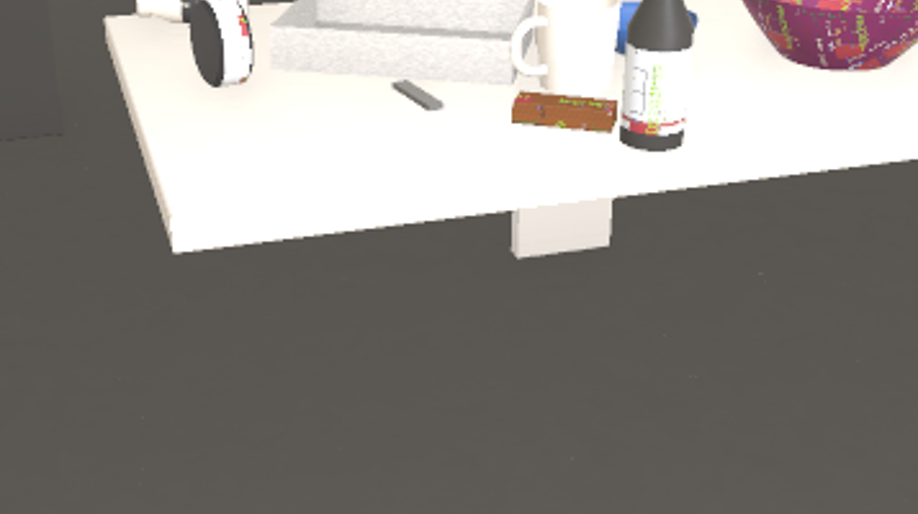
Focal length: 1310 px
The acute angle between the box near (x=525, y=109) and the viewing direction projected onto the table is 76 degrees.
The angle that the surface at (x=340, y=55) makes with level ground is 90 degrees.
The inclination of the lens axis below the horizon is 26 degrees.
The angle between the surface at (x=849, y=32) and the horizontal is 57 degrees.
